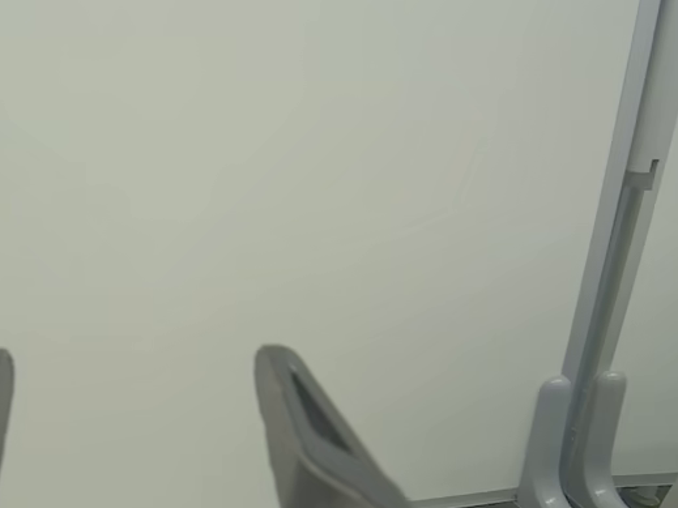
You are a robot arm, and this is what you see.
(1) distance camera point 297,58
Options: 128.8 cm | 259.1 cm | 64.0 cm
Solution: 64.0 cm
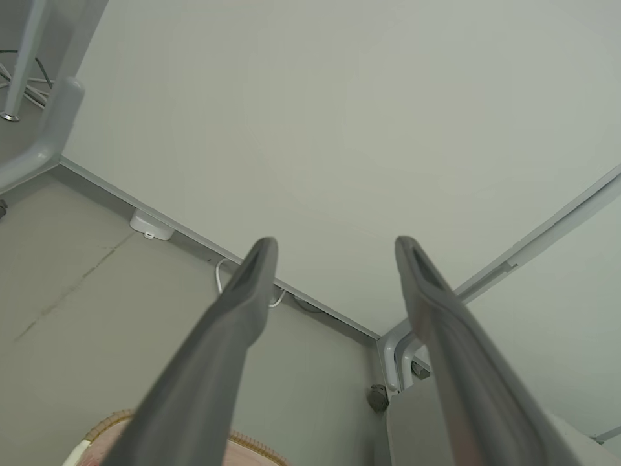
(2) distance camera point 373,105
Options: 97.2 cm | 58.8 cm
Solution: 58.8 cm
